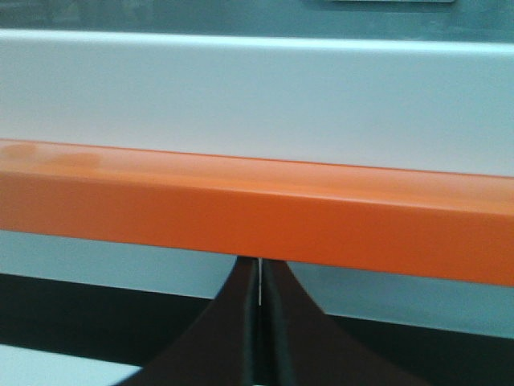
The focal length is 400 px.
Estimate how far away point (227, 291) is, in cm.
9.2
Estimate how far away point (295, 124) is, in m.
0.120
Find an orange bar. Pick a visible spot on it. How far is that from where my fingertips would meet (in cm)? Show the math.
Where the fingertips would meet: at (258, 278), depth ≈ 12.0 cm
Orange bar: at (400, 221), depth ≈ 10.4 cm
Forward = object depth - fingertip depth = 10.4 - 12.0 = -1.6 cm
Right of the fingertips ≈ 3.7 cm
Down from the fingertips ≈ -1.9 cm
Straight-line distance = √(forward² + right² + down²) = √((-1.6)² + 3.7² + (-1.9)²) = 4.5 cm
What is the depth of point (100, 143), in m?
0.138
